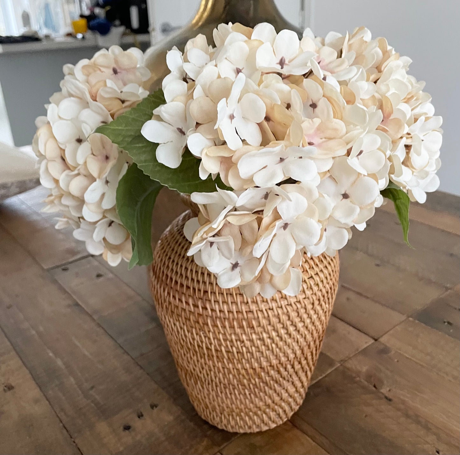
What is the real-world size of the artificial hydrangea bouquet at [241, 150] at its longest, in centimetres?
36.0cm end to end.

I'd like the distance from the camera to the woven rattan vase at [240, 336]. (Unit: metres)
0.736m.

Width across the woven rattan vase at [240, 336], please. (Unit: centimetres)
It measures about 21.9cm.

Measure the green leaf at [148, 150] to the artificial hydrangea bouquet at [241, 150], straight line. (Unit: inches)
Around 4.1in.

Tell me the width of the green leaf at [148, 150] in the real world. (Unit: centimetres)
That'd be about 6.7cm.

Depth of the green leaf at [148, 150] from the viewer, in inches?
I'd say 24.9in.

